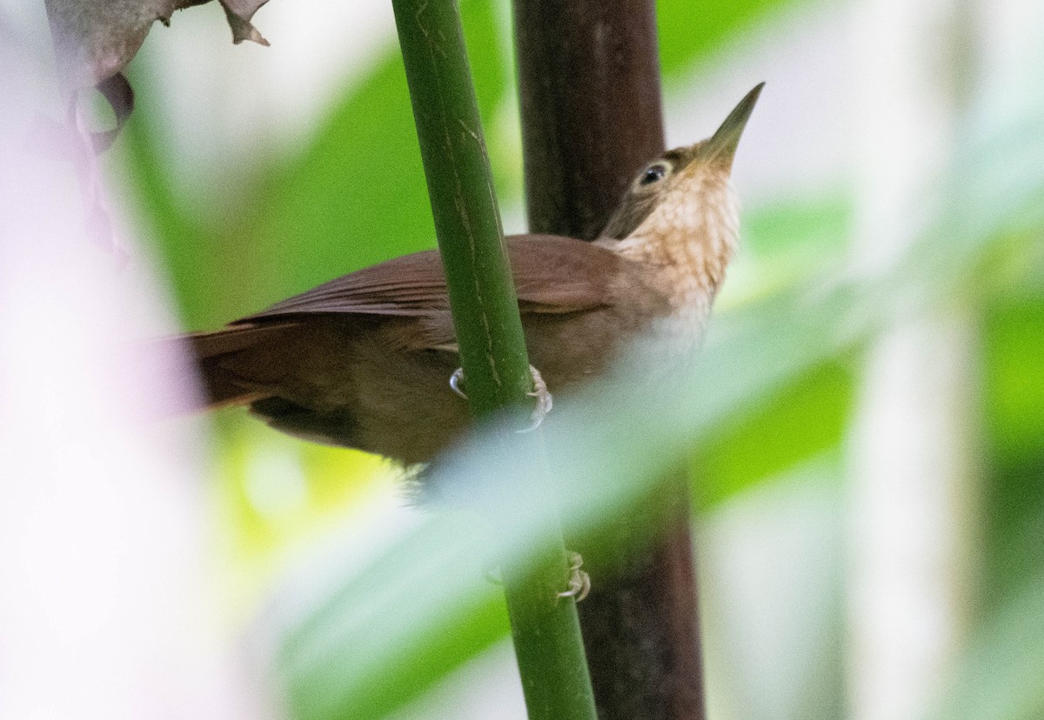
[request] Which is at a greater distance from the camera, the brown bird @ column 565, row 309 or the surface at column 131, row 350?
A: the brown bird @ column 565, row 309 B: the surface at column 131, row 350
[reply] A
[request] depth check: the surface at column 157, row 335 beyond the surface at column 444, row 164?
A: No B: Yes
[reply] B
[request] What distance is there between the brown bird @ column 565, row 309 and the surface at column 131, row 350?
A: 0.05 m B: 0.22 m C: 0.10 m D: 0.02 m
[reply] C
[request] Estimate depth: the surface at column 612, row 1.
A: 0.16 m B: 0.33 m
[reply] B
